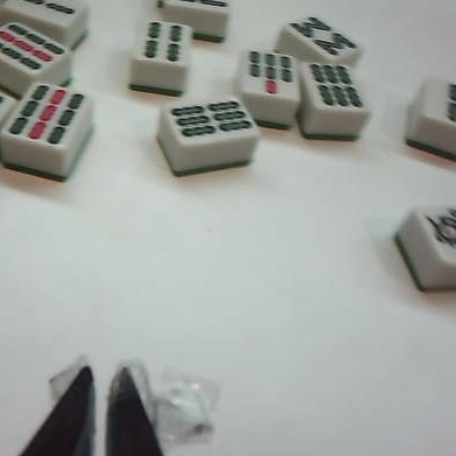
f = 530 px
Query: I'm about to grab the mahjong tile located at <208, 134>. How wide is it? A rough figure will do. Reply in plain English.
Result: About 49 millimeters across.
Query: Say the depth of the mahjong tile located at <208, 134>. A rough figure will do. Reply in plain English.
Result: It's about 255 millimeters away.
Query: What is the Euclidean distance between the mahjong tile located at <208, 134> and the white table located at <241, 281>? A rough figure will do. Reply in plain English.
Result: ~72 millimeters
